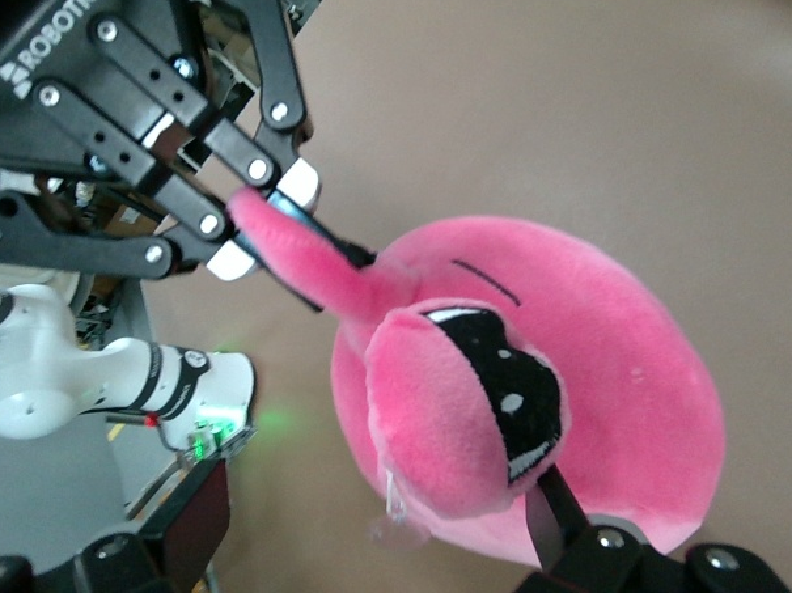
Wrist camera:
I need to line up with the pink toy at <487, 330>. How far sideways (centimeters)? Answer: 3.2 right
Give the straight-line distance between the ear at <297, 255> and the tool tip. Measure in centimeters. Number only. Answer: 7.2
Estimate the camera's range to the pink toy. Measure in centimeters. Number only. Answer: 13.9
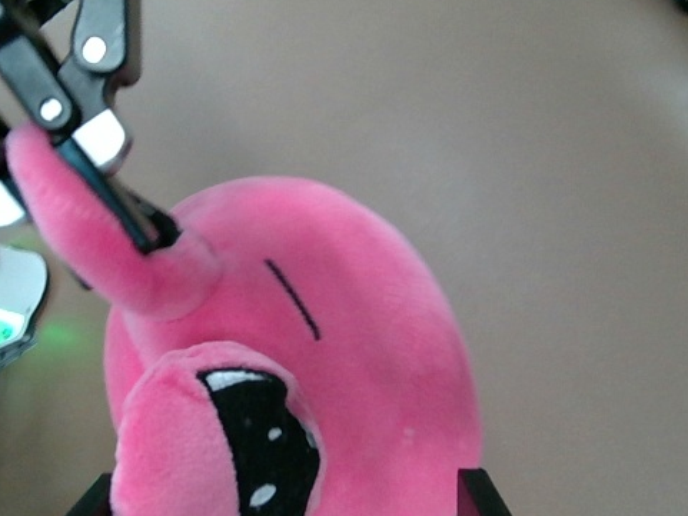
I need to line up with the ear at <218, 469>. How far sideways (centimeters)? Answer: 1.7 left
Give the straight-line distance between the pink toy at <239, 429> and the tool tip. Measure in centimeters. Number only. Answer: 3.5
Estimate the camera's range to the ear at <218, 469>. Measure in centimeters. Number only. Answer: 13.4
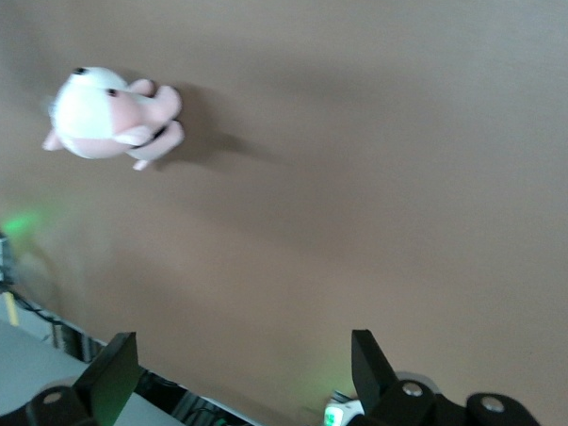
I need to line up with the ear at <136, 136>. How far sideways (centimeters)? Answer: 15.0 left
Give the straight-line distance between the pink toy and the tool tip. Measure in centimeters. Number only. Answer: 37.7
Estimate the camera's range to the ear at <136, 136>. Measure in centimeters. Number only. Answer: 44.9
